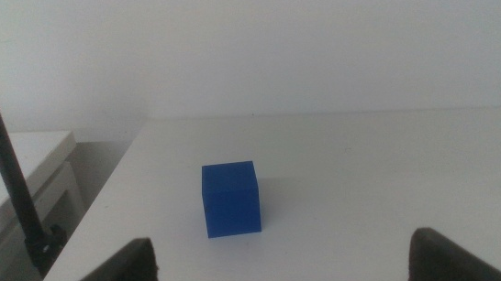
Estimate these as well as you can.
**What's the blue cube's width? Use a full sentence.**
Width-wise, the blue cube comes in at 48 mm.

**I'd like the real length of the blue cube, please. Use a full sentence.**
Along its longest axis, the blue cube measures 69 mm.

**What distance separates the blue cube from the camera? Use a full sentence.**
The photo places the blue cube at a depth of 361 mm.

